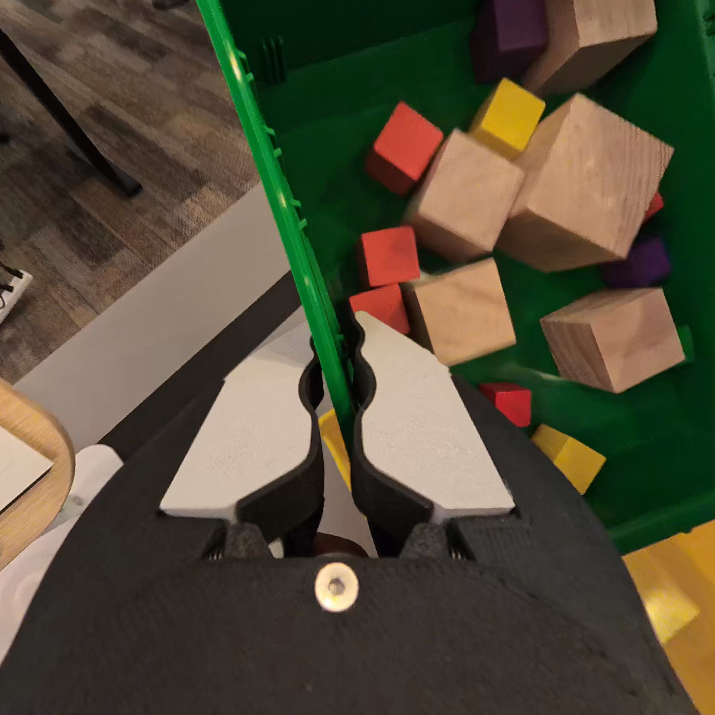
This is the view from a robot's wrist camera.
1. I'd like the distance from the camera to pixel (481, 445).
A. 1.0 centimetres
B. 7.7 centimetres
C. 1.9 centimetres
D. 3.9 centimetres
B
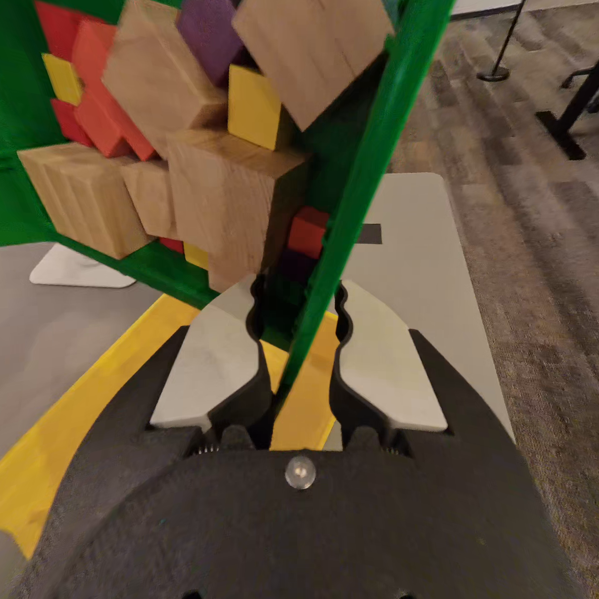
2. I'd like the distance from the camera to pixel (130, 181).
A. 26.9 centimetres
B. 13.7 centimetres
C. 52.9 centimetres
B
